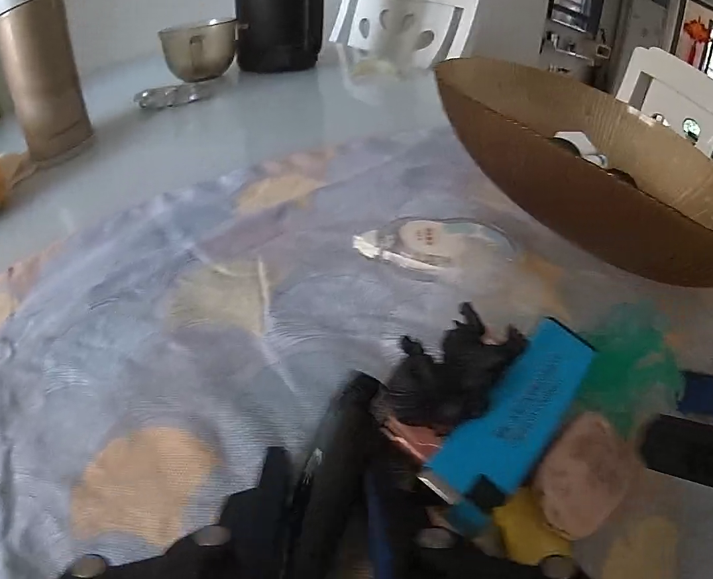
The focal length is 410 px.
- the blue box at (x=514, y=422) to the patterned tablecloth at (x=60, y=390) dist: 6.5 inches
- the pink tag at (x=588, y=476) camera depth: 4.1 inches
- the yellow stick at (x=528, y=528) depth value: 3.8 inches
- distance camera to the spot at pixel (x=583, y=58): 136.0 inches
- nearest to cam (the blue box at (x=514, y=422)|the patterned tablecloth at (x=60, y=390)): the blue box
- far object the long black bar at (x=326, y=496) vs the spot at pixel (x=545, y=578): the long black bar at (x=326, y=496)
